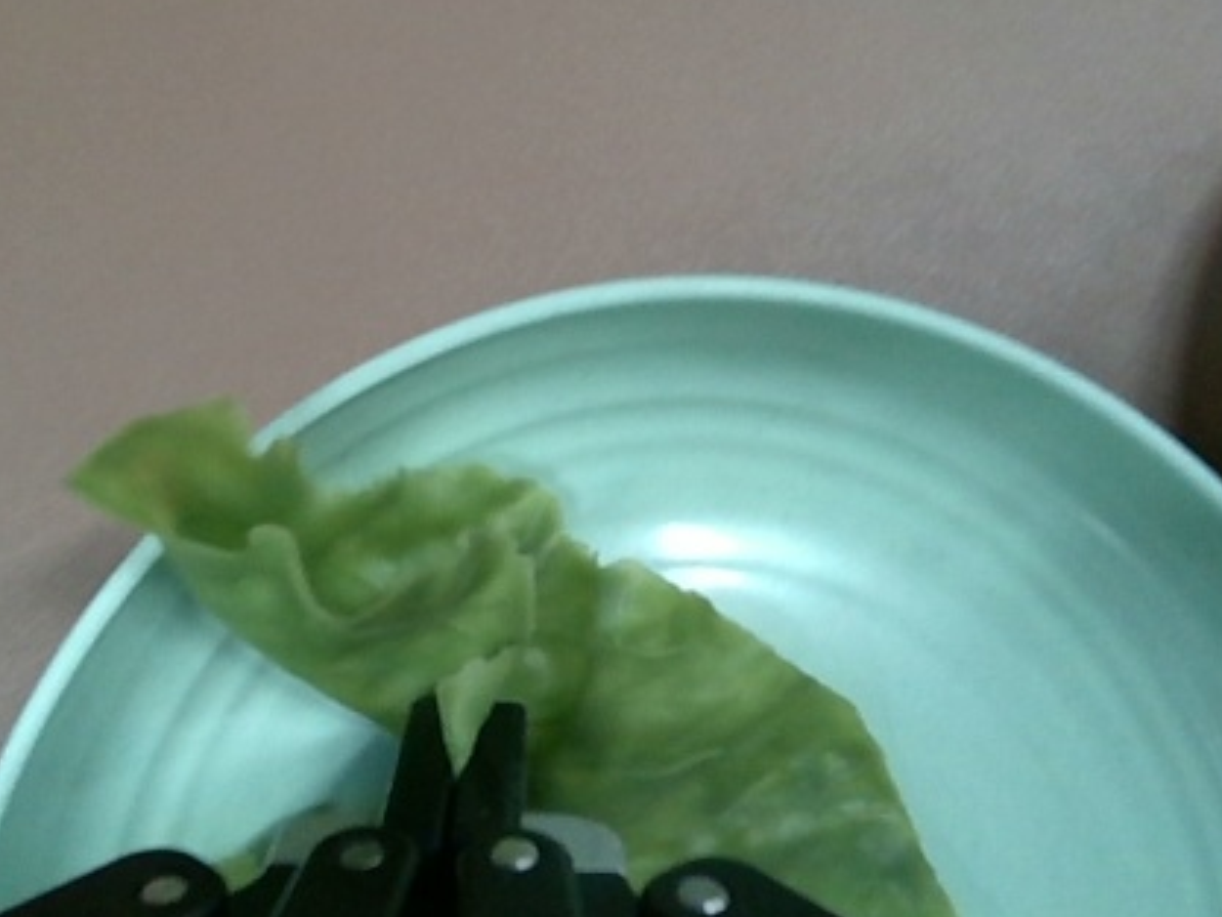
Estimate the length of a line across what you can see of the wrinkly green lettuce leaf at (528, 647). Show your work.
True size ≈ 12.3 cm
Endpoints: (146, 416), (953, 905)
Size in pixels = sqrt((953 - 146)^2 + (905 - 416)^2) = 944 px
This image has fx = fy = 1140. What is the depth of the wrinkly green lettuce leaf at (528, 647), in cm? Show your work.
Distance from the camera = focal length * true size / size in pixels = 1140 * 12.3 / 944 = 14.9 cm
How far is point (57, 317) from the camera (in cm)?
17.6
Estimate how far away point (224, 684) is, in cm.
15.3
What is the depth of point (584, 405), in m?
0.160
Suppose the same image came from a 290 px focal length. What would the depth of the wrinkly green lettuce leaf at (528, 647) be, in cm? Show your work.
Distance from the camera = focal length * true size / size in pixels = 290 * 12.3 / 944 = 3.8 cm
